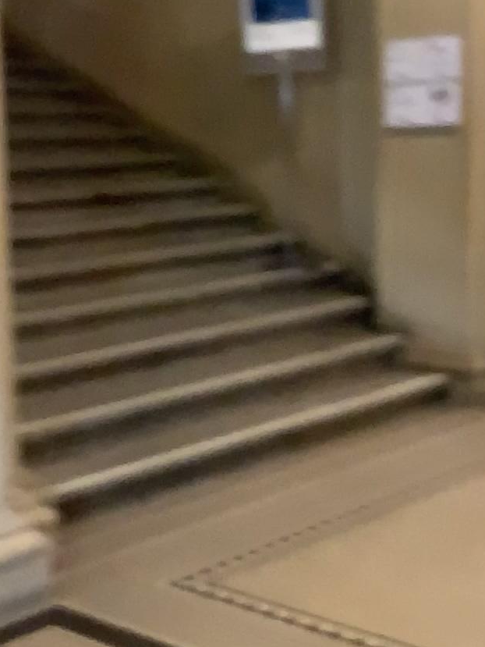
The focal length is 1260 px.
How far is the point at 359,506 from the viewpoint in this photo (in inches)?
186

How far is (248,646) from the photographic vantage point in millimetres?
3496

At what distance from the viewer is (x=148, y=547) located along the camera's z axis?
4.35 metres

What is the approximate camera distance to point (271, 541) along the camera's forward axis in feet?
14.4
